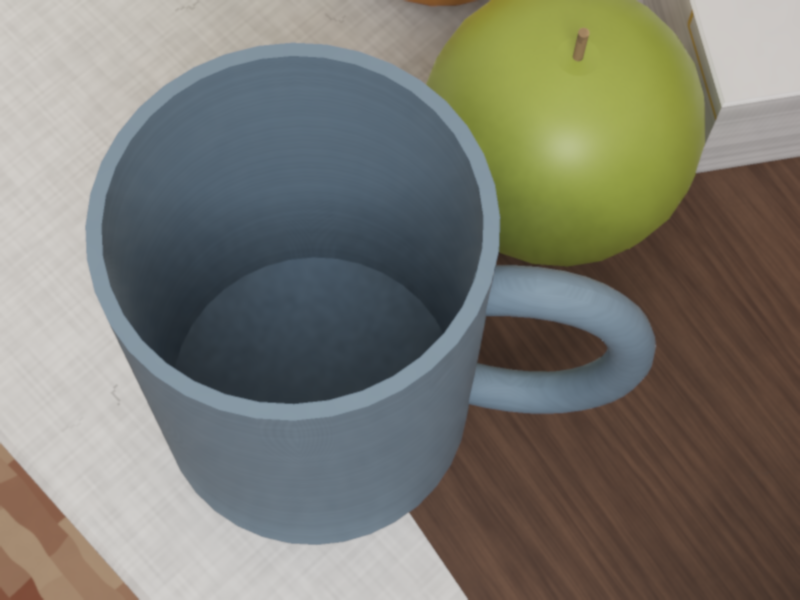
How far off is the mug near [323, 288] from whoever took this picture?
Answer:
Roughly 0.375 meters.
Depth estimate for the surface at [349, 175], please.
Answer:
The depth is 0.332 meters.
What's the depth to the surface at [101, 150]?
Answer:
0.394 meters or so.
